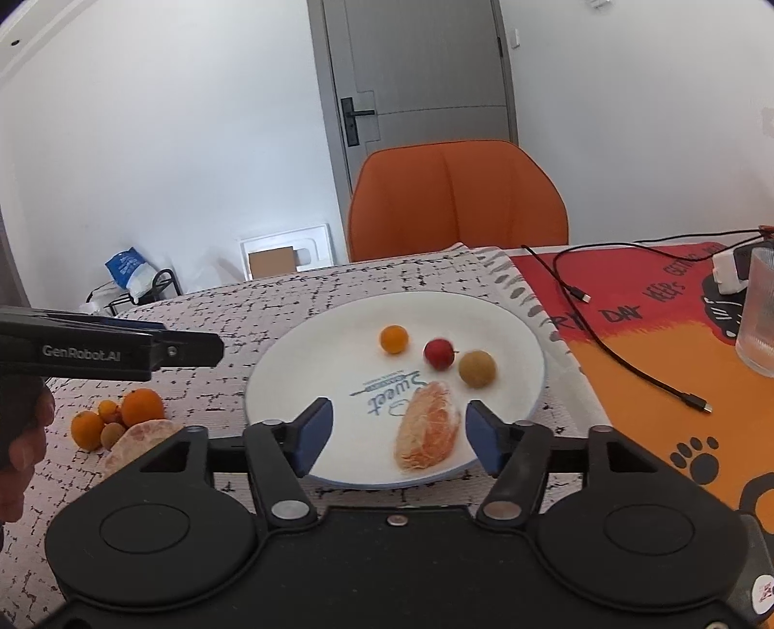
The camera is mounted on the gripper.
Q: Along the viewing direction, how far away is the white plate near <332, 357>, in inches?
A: 12 in
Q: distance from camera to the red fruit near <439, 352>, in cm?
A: 27 cm
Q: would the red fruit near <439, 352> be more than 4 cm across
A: Nope
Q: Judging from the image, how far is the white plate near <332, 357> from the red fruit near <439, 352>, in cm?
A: 9 cm
